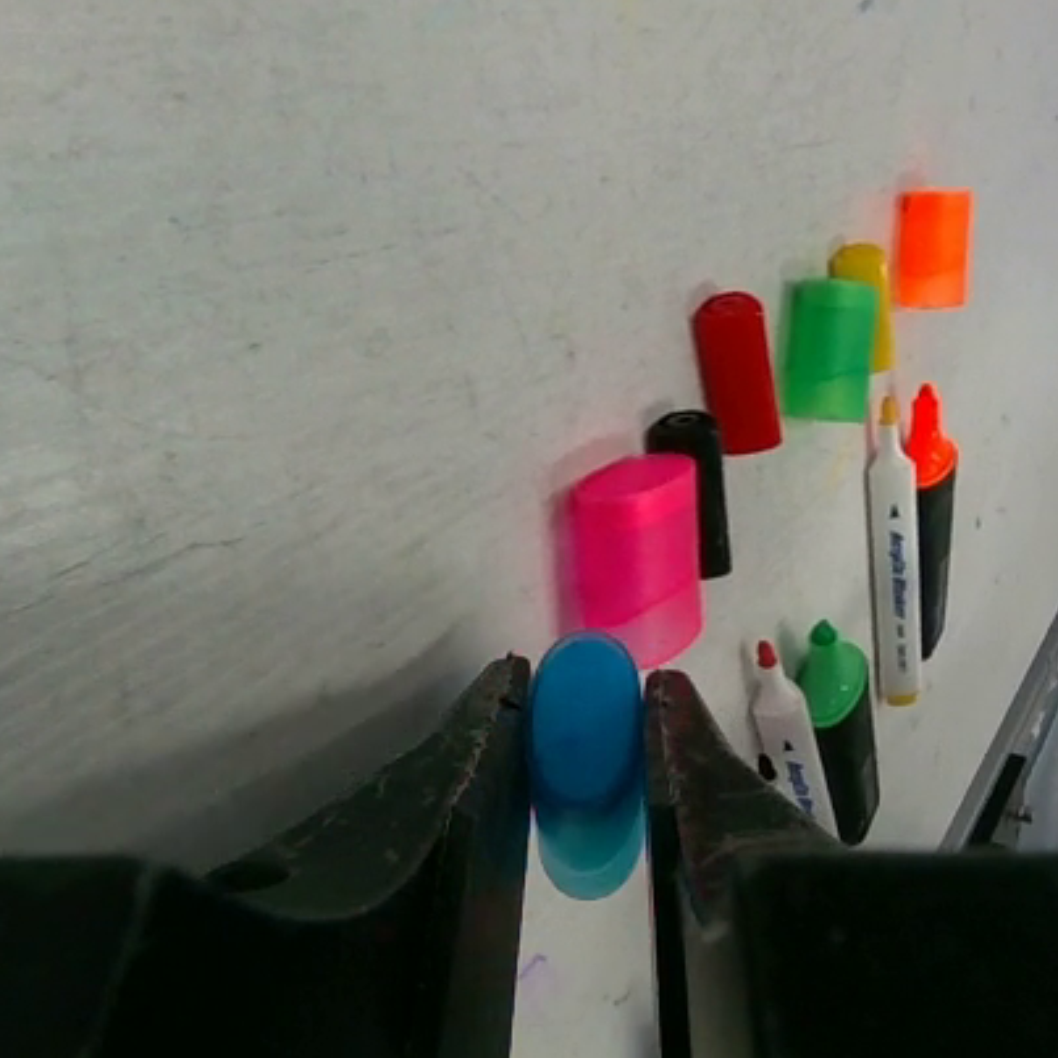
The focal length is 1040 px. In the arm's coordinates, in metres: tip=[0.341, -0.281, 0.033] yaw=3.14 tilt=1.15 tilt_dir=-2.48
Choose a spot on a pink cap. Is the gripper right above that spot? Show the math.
Pink cap: pixel (634, 505)
Where the gripper would land: (494, 667)
Offset right in the image ~ 0.021 m
Offset up in the image ~ 0.022 m
Image right, in the arm's axes = (cos(yaw), sin(yaw)) = (cos(3.14), sin(3.14)) = (-1.000, 0.002)
Image up, in the arm's axes = (-sin(yaw), cos(yaw)) = (-0.002, -1.000)
Move = offset right * image right + offset up * image up = 0.021 * (-1.000, 0.002) + 0.022 * (-0.002, -1.000) = (-0.021, -0.022) m
Target = tip + move = (0.341, -0.281) + (-0.021, -0.022) = (0.320, -0.303) m
Length of the move = sqrt((-0.021)**2 + (-0.022)**2) = 0.030 m
Lined up (within 0.02 m)? 0.030 >= 0.02, so no
